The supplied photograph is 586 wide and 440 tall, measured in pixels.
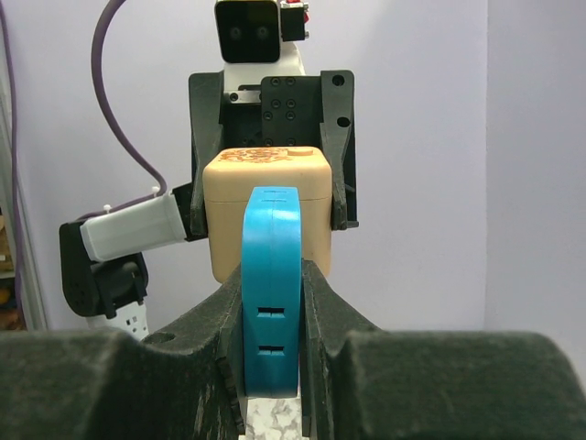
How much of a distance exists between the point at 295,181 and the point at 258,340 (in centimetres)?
7.1

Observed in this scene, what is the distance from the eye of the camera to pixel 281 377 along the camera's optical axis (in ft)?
0.34

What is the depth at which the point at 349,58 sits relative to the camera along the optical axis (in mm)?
768

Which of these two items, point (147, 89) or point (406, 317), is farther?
point (406, 317)

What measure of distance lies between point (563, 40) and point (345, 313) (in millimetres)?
827

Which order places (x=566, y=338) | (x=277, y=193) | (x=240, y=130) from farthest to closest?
(x=566, y=338), (x=240, y=130), (x=277, y=193)

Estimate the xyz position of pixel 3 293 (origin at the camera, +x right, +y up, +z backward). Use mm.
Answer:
(-1675, -407, -2029)

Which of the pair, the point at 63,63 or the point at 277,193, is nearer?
the point at 277,193

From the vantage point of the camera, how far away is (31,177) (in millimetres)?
684

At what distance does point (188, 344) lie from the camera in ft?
0.23

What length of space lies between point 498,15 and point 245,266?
0.96 m

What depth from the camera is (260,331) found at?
0.326 feet

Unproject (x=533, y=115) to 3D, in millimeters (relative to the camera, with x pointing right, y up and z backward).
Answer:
(495, 224, -739)

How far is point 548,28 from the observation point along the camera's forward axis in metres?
0.68

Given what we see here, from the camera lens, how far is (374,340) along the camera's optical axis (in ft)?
0.11

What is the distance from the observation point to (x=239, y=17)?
0.23 m

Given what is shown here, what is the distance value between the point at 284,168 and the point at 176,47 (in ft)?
2.21

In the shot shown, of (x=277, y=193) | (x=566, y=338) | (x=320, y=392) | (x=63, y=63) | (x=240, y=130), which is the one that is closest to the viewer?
(x=320, y=392)

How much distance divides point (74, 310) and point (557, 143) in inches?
34.66

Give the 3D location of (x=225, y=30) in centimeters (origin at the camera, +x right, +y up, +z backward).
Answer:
(-4.6, 12.6, -23.5)

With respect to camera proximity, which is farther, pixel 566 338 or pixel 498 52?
pixel 498 52

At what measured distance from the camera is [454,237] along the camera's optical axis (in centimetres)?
89.9

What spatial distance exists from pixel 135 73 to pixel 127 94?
0.04m
